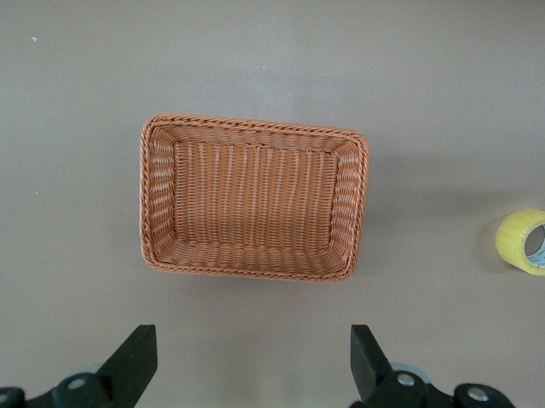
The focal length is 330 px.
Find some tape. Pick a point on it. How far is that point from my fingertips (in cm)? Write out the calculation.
Where the fingertips would meet: pixel (254, 332), depth ~ 16.4 cm
Tape: pixel (518, 241), depth ~ 55.5 cm
Ahead = object depth - fingertip depth = 55.5 - 16.4 = 39.1 cm
Right of the fingertips ~ 42.3 cm
Down from the fingertips ~ -0.4 cm
Distance = sqrt(ahead**2 + right**2 + down**2) = sqrt(39.1**2 + 42.3**2 + (-0.4)**2) = 57.6 cm
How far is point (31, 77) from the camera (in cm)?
52.1
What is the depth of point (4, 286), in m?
0.58
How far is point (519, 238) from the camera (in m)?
0.55
